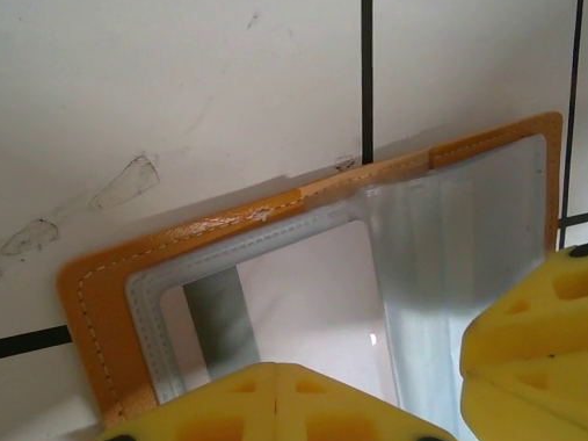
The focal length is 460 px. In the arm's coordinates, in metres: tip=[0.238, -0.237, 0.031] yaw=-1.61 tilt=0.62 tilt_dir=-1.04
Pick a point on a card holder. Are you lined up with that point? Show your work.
Card holder: at (123, 340)
Where the gripper would land if lowered straight down: (243, 359)
Gap right in the image ~ -0.026 m
Gap up in the image ~ 0.009 m
Image right, in the arm's axes = (cos(yaw), sin(yaw)) = (cos(-1.61), sin(-1.61)) = (-0.039, -0.999)
Image up, in the arm's axes = (-sin(yaw), cos(yaw)) = (0.999, -0.039)
Move = gap right * image right + gap up * image up = -0.026 * (-0.039, -0.999) + 0.009 * (0.999, -0.039) = (0.010, 0.026) m
Target = tip + move = (0.238, -0.237) + (0.010, 0.026) = (0.248, -0.211) m
Distance to move = sqrt(0.010**2 + 0.026**2) = 0.028 m
Lined up (within 0.02 m)? 0.028 >= 0.02, so no
